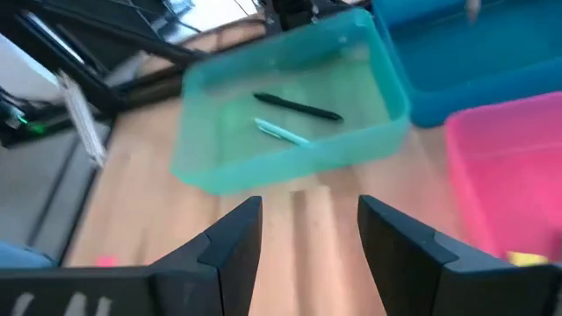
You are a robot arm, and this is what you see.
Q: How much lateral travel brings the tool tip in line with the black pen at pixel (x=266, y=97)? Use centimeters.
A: 4.1 centimeters left to line up with the black pen at pixel (x=266, y=97).
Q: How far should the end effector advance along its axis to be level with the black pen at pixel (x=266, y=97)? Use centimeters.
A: About 32.0 centimeters.
